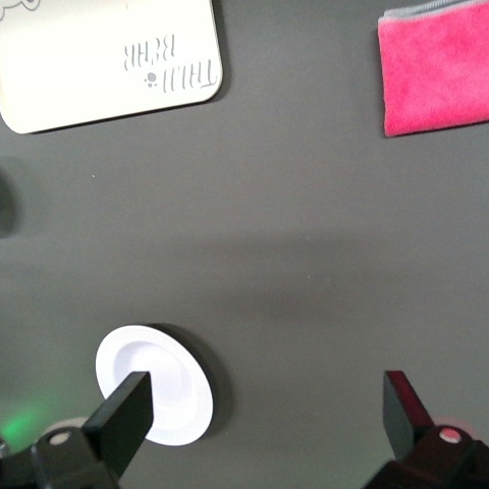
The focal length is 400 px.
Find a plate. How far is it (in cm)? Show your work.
Position in the image: (132, 348)
Opposite edges: (107, 335), (205, 431)
Span in pixels = √((205 − 107)² + (431 − 335)²) = 137 px
Physical span ≈ 21.8 cm
Distance from the camera = focal length × physical span / span in pixels = 400 × 21.8 / 137 = 63.6 cm
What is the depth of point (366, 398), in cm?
55.3
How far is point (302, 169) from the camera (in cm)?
48.7
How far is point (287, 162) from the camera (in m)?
0.49
